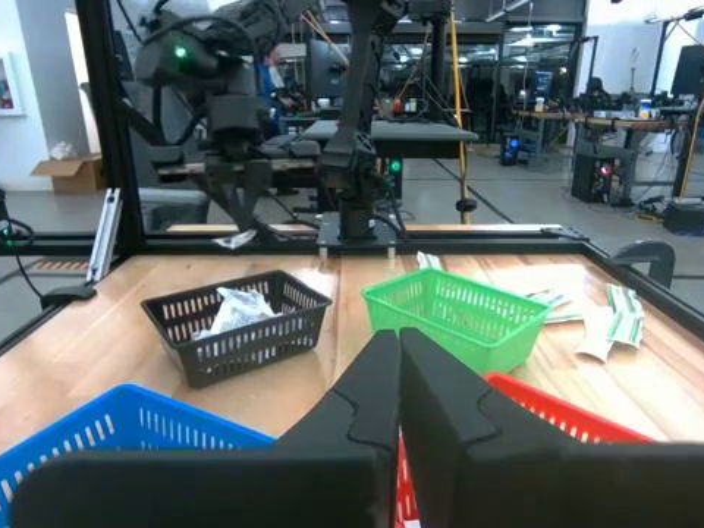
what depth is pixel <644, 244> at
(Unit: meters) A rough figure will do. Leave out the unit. 0.7
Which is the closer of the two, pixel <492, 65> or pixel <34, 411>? pixel <34, 411>
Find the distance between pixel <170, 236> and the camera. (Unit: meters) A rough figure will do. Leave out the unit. 0.8
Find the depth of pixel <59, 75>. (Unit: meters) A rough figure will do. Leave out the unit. 4.0
